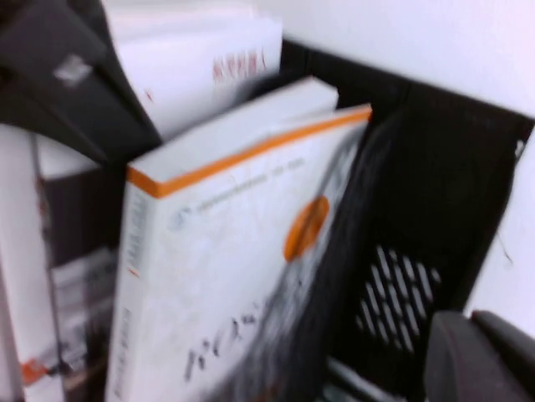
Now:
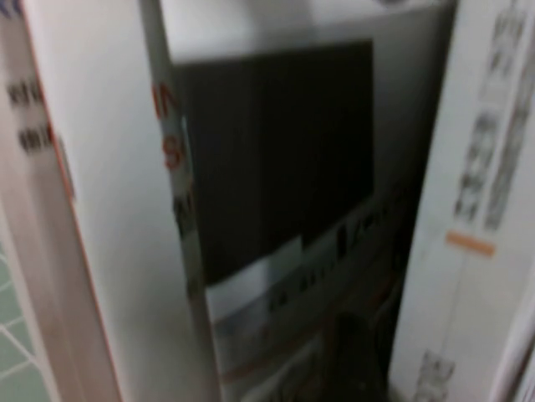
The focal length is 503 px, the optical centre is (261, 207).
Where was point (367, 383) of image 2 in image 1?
on the gripper
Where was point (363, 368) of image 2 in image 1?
on the gripper
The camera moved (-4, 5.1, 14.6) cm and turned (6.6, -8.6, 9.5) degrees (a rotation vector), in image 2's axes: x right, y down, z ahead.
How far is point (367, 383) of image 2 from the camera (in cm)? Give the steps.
Same point in image 1: it moves with the camera, so can't triangulate
Depth by eye ≈ 8.0 cm
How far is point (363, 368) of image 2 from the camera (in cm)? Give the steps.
Same point in image 1: it moves with the camera, so can't triangulate
Depth by eye ≈ 8.4 cm
